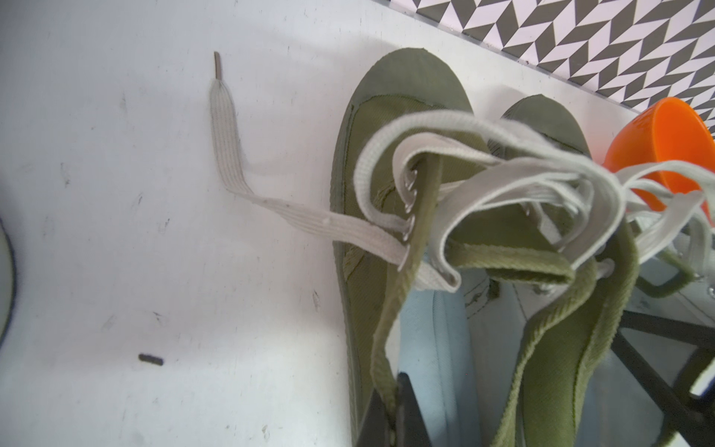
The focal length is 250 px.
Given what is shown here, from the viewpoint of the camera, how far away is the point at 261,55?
170 millimetres

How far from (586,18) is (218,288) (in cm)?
41.0

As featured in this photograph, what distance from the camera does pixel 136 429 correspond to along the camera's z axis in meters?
0.12

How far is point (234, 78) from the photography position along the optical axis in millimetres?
161

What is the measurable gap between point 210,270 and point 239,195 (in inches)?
1.71

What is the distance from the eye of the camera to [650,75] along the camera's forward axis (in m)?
0.32

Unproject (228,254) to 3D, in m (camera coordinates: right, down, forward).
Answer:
(-0.080, 0.012, 0.142)

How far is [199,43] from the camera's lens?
0.517ft

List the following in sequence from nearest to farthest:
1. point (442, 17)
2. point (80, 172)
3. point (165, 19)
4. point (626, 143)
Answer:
point (80, 172) → point (165, 19) → point (442, 17) → point (626, 143)

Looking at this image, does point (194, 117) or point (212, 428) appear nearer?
point (212, 428)

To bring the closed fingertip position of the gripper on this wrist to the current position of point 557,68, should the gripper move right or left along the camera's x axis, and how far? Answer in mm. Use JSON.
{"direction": "right", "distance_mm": 234}

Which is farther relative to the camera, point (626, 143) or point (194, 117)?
point (626, 143)

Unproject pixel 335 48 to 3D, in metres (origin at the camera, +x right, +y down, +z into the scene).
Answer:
(-0.026, -0.132, 0.192)

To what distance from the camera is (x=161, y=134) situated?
0.14 metres

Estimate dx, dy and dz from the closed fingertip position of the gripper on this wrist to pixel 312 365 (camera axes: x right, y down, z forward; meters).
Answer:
(-0.034, 0.023, 0.051)

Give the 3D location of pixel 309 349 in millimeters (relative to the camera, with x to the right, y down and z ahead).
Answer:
(-36, 65, 147)

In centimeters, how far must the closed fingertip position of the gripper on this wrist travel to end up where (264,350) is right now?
7.5

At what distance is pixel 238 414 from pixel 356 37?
25.4cm

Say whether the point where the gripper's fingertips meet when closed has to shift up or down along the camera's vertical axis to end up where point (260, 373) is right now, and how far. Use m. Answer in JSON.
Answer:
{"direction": "down", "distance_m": 0.023}

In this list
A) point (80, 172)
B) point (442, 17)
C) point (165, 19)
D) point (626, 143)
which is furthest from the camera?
point (626, 143)

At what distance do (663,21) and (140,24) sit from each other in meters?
0.47

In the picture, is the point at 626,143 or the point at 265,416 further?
the point at 626,143

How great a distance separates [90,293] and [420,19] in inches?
12.43

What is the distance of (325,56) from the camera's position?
187 millimetres

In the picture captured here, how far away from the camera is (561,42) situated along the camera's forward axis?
28.2 cm

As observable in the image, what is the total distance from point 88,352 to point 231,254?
7.1cm

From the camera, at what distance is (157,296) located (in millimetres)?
128
